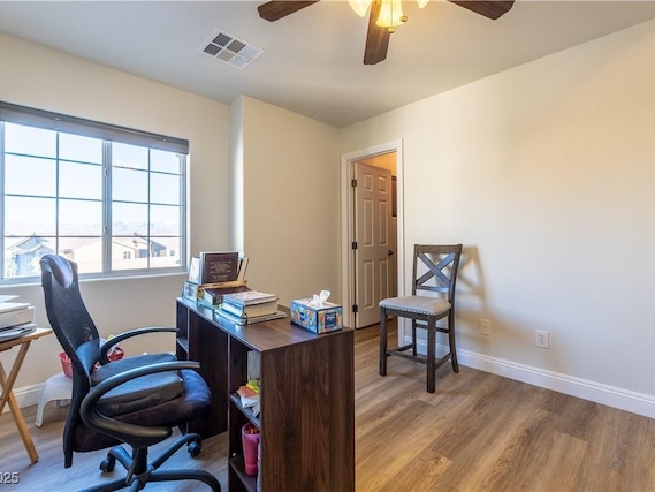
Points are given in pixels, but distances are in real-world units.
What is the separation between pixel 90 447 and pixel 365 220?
3.17 metres

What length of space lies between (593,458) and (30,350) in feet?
10.9

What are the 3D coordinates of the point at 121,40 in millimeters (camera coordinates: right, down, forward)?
(-1374, -1365, 2051)

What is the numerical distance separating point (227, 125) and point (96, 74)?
41.2 inches

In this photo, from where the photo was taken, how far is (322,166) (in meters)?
3.54

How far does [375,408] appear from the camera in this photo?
203cm

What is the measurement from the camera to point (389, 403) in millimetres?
2081

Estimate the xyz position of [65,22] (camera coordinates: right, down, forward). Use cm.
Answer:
(-160, -136, 187)

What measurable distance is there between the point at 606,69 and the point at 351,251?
99.5 inches

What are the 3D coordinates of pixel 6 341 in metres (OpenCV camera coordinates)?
(-1.43, 0.43, 1.36)

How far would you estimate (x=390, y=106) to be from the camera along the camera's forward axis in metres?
3.10

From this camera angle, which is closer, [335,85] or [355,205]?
[335,85]

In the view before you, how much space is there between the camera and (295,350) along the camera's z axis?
1.06 meters

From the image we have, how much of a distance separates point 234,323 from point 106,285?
1.62 m

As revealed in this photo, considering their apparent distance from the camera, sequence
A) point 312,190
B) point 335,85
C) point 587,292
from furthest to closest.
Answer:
point 312,190 > point 335,85 > point 587,292

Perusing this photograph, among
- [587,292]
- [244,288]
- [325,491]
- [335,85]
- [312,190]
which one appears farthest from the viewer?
[312,190]

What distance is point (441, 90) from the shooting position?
2.76 metres

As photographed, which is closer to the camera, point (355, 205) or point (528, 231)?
point (528, 231)

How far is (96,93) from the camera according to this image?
2295mm

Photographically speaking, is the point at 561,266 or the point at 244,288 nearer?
the point at 244,288

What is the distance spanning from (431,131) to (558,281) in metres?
1.62

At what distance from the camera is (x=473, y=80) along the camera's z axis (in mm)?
2588

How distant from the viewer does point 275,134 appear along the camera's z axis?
10.1 ft
